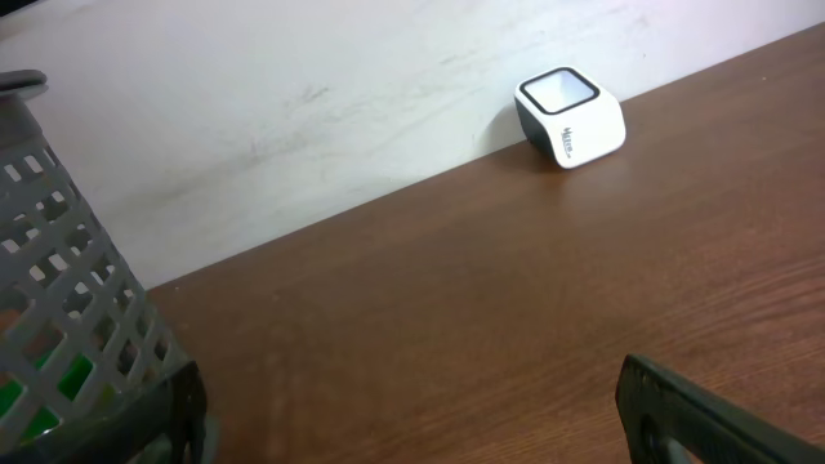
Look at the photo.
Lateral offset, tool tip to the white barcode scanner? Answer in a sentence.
In the left-right direction, the white barcode scanner is displaced from the claw by 17.8 cm right.
